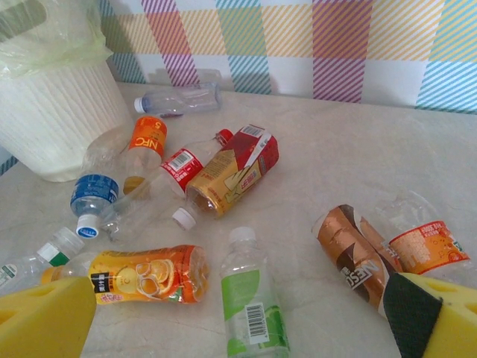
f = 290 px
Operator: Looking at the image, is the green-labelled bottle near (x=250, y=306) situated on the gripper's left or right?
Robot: right
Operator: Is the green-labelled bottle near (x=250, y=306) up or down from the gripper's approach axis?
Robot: down
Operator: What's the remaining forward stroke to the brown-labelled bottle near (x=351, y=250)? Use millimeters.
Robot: 160 mm
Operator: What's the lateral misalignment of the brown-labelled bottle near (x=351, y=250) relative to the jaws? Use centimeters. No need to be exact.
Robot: right 11 cm
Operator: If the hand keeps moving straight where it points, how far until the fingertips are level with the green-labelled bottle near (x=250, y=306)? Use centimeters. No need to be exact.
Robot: 12 cm
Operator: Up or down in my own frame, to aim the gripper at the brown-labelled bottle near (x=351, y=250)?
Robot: down
